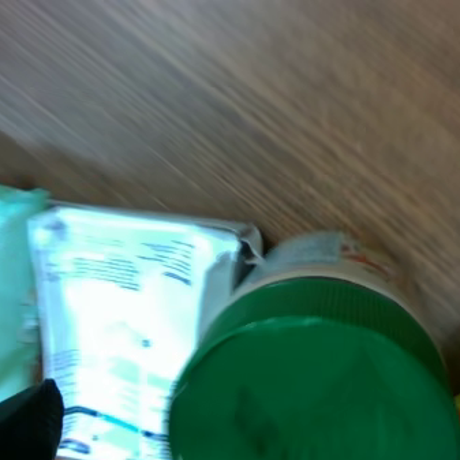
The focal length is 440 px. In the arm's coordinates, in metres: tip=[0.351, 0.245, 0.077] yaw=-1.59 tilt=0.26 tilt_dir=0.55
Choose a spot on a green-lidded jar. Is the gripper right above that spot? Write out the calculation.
Green-lidded jar: at (313, 410)
Where the gripper would land: (273, 406)
Error right in the image ≈ 0.008 m
Error up in the image ≈ 0.000 m
Image right, in the arm's axes = (cos(yaw), sin(yaw)) = (cos(-1.59), sin(-1.59)) = (-0.019, -1.000)
Image up, in the arm's axes = (-sin(yaw), cos(yaw)) = (1.000, -0.019)
Move = error right * image right + error up * image up = 0.008 * (-0.019, -1.000) + 0.000 * (1.000, -0.019) = (0.000, -0.008) m
New position = tip + move = (0.351, 0.245) + (0.000, -0.008) = (0.351, 0.237) m
Length of the move = sqrt(0.000^2 + (-0.008)^2) = 0.008 m
Lined up (within 0.02 m)? 0.008 < 0.02, so yes
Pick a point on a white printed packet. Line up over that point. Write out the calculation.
White printed packet: at (139, 272)
Where the gripper would land: (273, 406)
Error right in the image ≈ -0.057 m
Error up in the image ≈ 0.011 m
Image right, in the arm's axes = (cos(yaw), sin(yaw)) = (cos(-1.59), sin(-1.59)) = (-0.019, -1.000)
Image up, in the arm's axes = (-sin(yaw), cos(yaw)) = (1.000, -0.019)
Move = error right * image right + error up * image up = -0.057 * (-0.019, -1.000) + 0.011 * (1.000, -0.019) = (0.012, 0.057) m
New position = tip + move = (0.351, 0.245) + (0.012, 0.057) = (0.363, 0.302) m
Length of the move = sqrt(0.012^2 + 0.057^2) = 0.058 m
Lined up before the move (within 0.02 m)? 0.058 >= 0.02, so no
